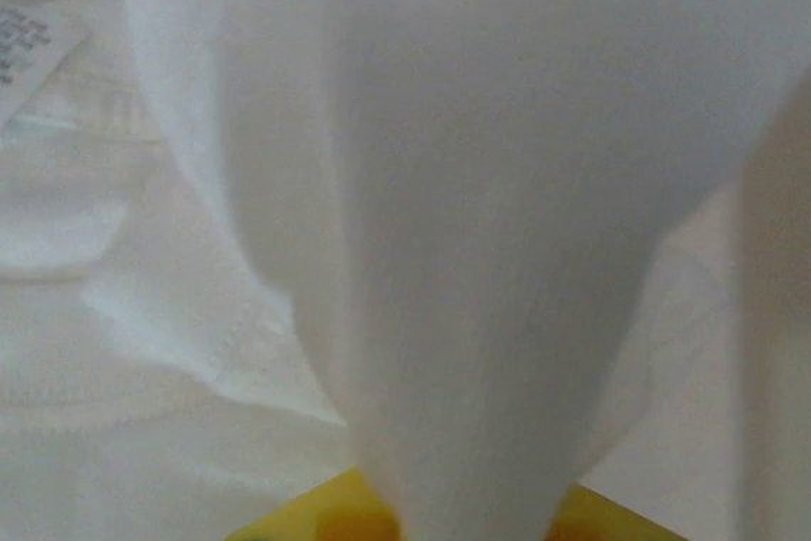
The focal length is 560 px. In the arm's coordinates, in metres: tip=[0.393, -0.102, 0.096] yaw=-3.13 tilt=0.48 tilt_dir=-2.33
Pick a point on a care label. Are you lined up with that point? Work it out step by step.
Care label: pixel (32, 47)
Spot straight below the gripper: (365, 359)
Error right in the picture: about -0.079 m
Error up in the picture: about 0.085 m
Picture right, in the arm's axes = (cos(yaw), sin(yaw)) = (cos(-3.13), sin(-3.13)) = (-1.000, -0.012)
Picture up, in the arm's axes = (-sin(yaw), cos(yaw)) = (0.012, -1.000)
Move = error right * picture right + error up * picture up = -0.079 * (-1.000, -0.012) + 0.085 * (0.012, -1.000) = (0.080, -0.084) m
New position = tip + move = (0.393, -0.102) + (0.080, -0.084) = (0.473, -0.186) m
Distance to move = sqrt(0.080^2 + (-0.084)^2) = 0.116 m
Lined up (within 0.02 m)? 0.116 >= 0.02, so no
